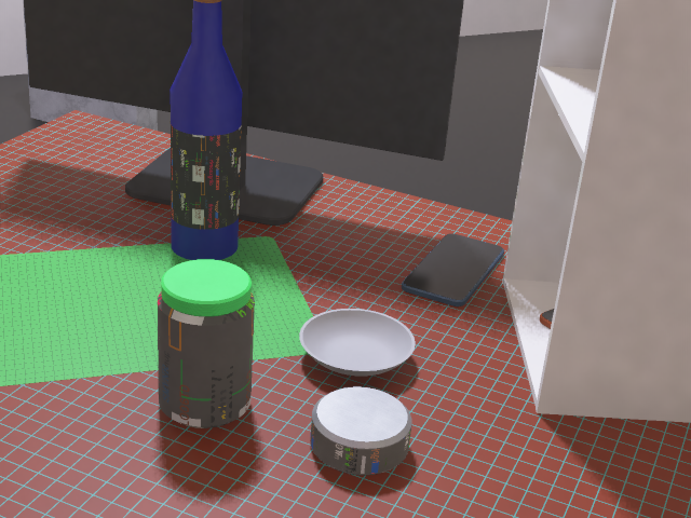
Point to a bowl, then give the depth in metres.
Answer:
[356,341], 1.059 metres

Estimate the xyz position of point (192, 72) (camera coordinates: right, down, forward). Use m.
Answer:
(-0.158, -0.192, 1.102)

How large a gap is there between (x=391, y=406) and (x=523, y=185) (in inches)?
13.21

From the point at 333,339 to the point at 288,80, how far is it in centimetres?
37.1

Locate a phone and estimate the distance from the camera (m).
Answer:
[452, 270], 1.197 m

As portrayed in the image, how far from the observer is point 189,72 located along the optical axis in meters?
1.10

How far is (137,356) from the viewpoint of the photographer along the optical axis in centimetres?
101.5

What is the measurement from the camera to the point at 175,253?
47.30 inches

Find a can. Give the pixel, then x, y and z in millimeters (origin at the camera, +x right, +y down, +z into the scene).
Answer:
(361, 431), at (13, 142, 881)

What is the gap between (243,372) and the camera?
91.5 centimetres

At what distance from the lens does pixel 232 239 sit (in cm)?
119.9

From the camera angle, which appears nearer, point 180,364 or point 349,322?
point 180,364

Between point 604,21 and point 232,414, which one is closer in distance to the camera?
point 232,414

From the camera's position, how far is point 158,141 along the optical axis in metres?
1.49

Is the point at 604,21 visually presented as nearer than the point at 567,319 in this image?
No

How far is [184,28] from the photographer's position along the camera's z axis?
1.29 m

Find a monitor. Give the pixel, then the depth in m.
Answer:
(280, 71), 1.277 m

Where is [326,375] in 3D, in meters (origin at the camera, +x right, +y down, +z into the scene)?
(-0.018, 0.110, 1.012)

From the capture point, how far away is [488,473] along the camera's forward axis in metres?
0.90

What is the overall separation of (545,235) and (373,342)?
0.24 metres

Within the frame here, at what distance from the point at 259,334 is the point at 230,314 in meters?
0.19
